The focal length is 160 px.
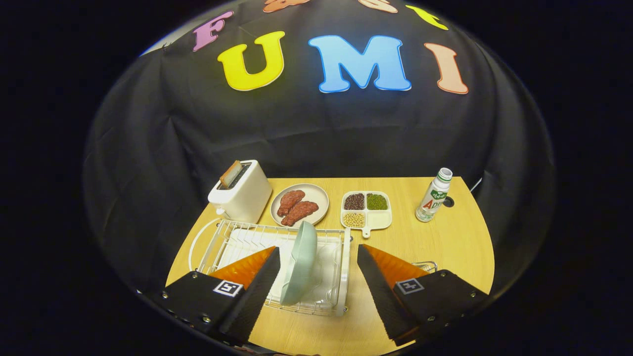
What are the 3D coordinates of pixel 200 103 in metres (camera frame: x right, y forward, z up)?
(-0.572, 0.503, 0.443)

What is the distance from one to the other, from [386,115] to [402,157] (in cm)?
22.8

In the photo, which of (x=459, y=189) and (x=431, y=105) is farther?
(x=459, y=189)

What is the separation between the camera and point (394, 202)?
517mm

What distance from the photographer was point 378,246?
0.399 meters

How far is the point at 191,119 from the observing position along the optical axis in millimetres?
556

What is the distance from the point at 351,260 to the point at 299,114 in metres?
0.597

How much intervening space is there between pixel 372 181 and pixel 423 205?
10.17 inches

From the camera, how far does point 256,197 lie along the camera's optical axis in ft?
1.696

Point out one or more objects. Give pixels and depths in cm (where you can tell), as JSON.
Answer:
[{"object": "worktop", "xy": [445, 237], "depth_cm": 36.1}, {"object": "small bottle", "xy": [434, 195], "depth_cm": 34.6}, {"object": "white wire dish rack", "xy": [284, 260]}, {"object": "toaster", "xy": [242, 193], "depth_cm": 43.9}]

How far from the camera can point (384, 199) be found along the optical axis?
1.700 feet

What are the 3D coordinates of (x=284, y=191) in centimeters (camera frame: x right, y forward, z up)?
(-14.0, 60.1, -2.7)

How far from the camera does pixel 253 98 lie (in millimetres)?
522

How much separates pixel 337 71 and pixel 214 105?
54.5 cm

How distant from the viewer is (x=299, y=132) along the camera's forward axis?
0.628 m

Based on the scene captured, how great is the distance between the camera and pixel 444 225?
0.397 metres

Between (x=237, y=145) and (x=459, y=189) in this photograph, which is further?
(x=237, y=145)

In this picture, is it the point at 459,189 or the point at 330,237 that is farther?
the point at 459,189
